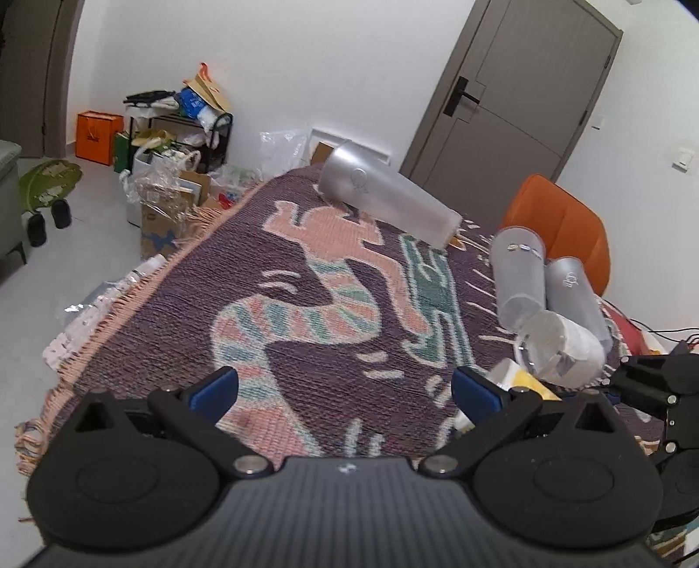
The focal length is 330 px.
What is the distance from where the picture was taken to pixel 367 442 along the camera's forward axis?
0.595 ft

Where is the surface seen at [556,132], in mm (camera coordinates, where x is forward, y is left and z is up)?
(1398, -1191, 907)

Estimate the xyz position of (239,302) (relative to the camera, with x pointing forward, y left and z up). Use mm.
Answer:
(233, 80, -8)

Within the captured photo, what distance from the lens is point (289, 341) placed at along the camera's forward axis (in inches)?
8.80

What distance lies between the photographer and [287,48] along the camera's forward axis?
1.340 meters

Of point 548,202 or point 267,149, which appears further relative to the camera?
point 267,149

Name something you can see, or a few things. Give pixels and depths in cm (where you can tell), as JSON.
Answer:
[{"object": "patterned cloth", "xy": [306, 306], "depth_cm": 25.7}, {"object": "clear cup", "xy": [562, 345]}, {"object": "long frosted tumbler", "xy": [387, 199], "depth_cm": 40.0}]

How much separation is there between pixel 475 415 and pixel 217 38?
203.2 centimetres

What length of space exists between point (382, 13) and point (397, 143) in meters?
0.752

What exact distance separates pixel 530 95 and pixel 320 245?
68.72 inches

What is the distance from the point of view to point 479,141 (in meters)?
1.526

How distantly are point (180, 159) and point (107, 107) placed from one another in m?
1.061

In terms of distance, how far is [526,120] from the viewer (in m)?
1.403

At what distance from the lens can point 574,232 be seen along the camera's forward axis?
0.827 meters

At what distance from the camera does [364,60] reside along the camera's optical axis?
4.473 ft

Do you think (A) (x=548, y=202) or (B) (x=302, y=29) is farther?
(B) (x=302, y=29)

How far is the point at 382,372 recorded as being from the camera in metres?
0.229

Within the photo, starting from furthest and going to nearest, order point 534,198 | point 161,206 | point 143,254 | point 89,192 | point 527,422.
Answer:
point 89,192
point 143,254
point 161,206
point 534,198
point 527,422
